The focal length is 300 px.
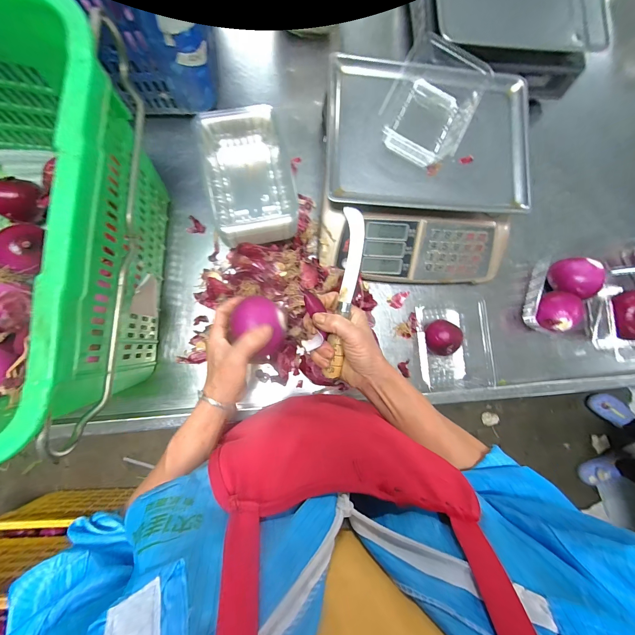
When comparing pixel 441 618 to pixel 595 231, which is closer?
pixel 441 618

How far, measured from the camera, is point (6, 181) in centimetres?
45.5

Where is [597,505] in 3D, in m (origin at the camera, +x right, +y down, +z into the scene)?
(1.271, 0.856, 1.365)

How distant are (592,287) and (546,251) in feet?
0.325

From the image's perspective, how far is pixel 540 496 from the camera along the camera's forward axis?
0.278 metres

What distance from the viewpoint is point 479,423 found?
1.374m

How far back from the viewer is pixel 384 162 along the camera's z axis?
47.8cm

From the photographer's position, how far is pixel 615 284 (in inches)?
24.50

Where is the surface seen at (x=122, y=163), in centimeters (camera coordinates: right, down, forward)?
(-23.6, -18.7, 36.4)

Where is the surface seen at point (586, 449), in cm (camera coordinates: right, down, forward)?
(125.1, 61.3, 139.8)

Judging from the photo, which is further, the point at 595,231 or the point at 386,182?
the point at 595,231

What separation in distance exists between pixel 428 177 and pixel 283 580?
1.737 ft

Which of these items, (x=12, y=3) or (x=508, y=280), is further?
(x=508, y=280)

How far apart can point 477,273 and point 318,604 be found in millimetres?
543

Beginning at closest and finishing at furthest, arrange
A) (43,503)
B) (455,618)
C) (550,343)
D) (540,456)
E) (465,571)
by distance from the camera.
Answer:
(455,618)
(465,571)
(550,343)
(43,503)
(540,456)

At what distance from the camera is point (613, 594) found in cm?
18.3

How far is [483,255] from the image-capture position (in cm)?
53.6

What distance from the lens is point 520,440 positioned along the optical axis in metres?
1.361

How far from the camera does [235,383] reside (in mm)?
350

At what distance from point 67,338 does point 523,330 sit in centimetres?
70.5

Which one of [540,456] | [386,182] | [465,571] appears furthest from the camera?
[540,456]

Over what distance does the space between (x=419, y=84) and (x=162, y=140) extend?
18.01 inches

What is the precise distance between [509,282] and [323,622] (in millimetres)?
651
